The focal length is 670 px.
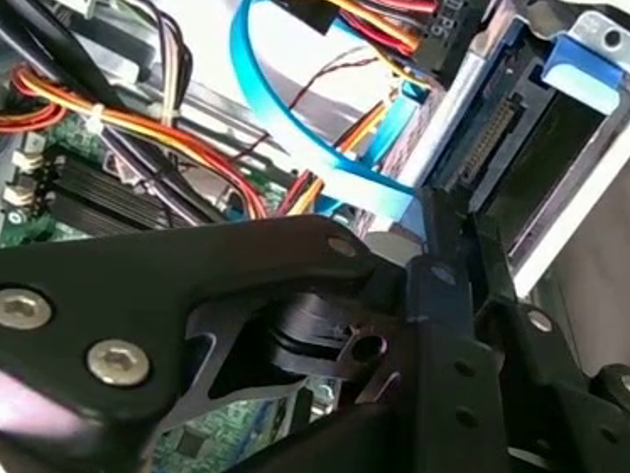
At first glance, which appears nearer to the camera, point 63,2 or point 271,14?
point 63,2

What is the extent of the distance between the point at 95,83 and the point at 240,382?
0.502 ft

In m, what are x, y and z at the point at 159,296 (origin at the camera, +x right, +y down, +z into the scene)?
(-0.019, 0.008, 0.086)

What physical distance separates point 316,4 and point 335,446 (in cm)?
10.7

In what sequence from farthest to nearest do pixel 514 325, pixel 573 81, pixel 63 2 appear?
1. pixel 63 2
2. pixel 573 81
3. pixel 514 325

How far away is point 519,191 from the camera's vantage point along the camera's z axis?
6.22 inches

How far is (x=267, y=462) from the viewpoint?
75 mm

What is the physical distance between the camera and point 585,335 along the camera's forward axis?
0.825ft

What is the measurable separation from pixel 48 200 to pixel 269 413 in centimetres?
15.5

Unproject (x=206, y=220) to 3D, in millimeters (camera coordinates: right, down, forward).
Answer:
(-41, -6, 266)

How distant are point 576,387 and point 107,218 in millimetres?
277

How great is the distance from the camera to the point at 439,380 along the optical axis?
8.5cm

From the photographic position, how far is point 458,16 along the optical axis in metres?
0.128

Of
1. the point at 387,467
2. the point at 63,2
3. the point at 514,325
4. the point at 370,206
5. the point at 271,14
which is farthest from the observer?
the point at 271,14

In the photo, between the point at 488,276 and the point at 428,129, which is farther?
the point at 428,129

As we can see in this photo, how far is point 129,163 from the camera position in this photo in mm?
254

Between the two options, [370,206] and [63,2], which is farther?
[63,2]

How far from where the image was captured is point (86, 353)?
0.074m

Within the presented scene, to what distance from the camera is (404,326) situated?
10.2 centimetres

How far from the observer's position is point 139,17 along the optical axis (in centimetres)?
27.1

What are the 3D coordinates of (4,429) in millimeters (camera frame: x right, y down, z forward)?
(-32, 20, 72)
